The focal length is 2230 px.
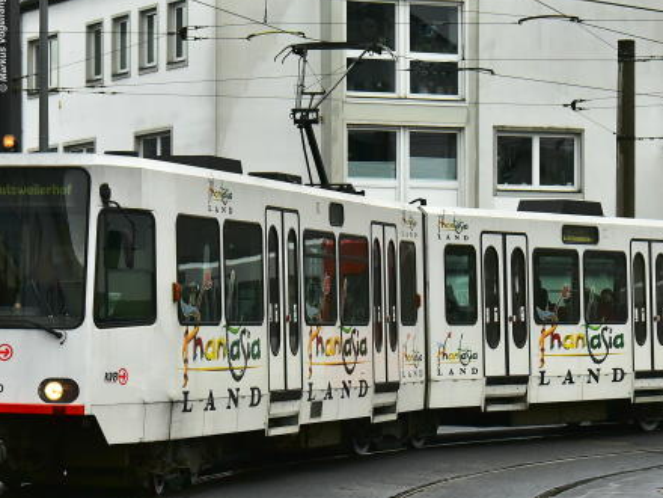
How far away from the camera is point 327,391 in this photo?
22.4 meters

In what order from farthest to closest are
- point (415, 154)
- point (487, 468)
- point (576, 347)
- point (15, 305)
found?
point (415, 154), point (576, 347), point (487, 468), point (15, 305)

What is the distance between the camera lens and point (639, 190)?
51611 millimetres

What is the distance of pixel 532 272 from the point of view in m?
27.9

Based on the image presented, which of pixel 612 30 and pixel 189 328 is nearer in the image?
pixel 189 328

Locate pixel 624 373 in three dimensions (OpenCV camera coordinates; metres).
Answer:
(3.85, 1.63, 29.35)

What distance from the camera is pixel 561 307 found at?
28369 mm

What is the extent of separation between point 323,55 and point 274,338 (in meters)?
27.4

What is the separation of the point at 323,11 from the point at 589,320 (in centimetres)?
1987

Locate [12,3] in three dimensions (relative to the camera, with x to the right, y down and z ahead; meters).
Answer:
(-4.62, -3.55, 32.33)

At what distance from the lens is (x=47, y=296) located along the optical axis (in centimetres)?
1760

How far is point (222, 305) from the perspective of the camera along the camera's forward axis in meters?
19.7

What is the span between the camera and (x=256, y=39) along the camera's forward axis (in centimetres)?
4711

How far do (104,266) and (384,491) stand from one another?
3.95 metres

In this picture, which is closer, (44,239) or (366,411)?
(44,239)

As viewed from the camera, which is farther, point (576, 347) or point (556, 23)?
point (556, 23)

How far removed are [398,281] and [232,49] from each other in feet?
75.3

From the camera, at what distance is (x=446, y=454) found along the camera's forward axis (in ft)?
83.5

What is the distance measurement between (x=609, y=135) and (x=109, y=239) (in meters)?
33.5

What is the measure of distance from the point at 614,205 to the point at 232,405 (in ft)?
105

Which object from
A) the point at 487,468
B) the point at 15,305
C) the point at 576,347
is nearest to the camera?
the point at 15,305

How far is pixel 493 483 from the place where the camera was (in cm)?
2139

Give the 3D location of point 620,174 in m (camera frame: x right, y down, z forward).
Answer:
(4.53, -1.17, 35.06)
